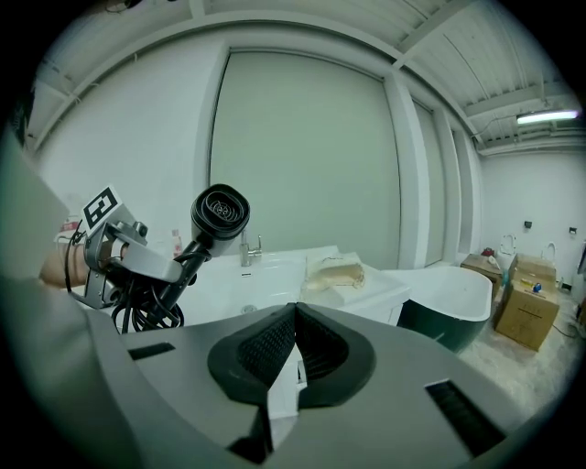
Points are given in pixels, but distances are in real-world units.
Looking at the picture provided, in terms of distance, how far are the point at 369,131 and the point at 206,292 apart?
1.557 metres

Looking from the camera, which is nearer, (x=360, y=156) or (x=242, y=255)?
(x=242, y=255)

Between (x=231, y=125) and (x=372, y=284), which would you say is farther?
(x=231, y=125)

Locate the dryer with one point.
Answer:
(220, 212)

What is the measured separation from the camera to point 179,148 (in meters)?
0.526

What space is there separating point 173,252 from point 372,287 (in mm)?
842

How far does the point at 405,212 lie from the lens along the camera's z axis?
1.067 m

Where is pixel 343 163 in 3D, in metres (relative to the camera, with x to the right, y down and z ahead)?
(0.354, -0.503, 0.897)

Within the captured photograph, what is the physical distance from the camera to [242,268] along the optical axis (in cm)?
62.0

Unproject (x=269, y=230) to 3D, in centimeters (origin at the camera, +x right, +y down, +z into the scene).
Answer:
(-15.2, -2.1, 84.7)

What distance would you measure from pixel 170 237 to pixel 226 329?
30.11 inches

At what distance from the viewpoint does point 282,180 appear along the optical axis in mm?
827

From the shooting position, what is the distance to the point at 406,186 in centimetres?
101.9

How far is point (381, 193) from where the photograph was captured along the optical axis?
3.266 feet

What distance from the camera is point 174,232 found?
53.0 centimetres

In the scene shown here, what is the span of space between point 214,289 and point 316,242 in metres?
0.655

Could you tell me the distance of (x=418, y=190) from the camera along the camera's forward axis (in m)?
0.916

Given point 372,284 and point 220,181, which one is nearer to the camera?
point 372,284

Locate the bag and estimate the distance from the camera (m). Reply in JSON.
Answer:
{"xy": [334, 272], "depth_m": 0.468}
